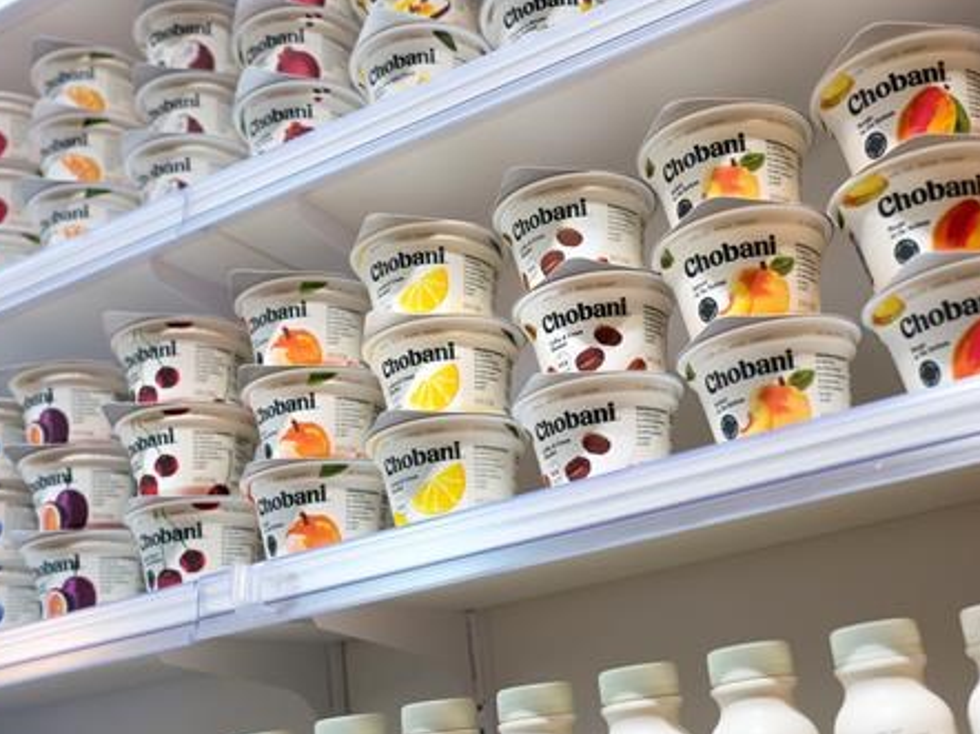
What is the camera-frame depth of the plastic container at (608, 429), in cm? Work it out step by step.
Edge pixels: (511, 410), (680, 404)
Real size across the line of sight ~ 9.3 cm
Apparent size = sqrt((680 - 511)**2 + (410 - 404)**2) = 169 px
Focal length ~ 1120 px
Depth = focal length * real size / apparent size = 1120 * 9.3 / 169 = 61.6 cm
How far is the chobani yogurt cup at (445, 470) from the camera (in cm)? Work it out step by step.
Edge pixels: (369, 453), (523, 453)
Real size across the line of sight ~ 8.9 cm
Apparent size = 523 - 369 = 154 px
Depth = focal length * real size / apparent size = 1120 * 8.9 / 154 = 64.7 cm
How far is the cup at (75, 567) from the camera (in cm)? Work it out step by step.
Edge pixels: (34, 579), (137, 551)
Real size across the line of sight ~ 7.2 cm
Apparent size = sqrt((137 - 34)**2 + (579 - 551)**2) = 107 px
Depth = focal length * real size / apparent size = 1120 * 7.2 / 107 = 75.4 cm
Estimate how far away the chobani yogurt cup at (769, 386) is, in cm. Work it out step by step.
Edge pixels: (684, 379), (860, 331)
Real size across the line of sight ~ 9.2 cm
Apparent size = sqrt((860 - 684)**2 + (379 - 331)**2) = 182 px
Depth = focal length * real size / apparent size = 1120 * 9.2 / 182 = 56.6 cm
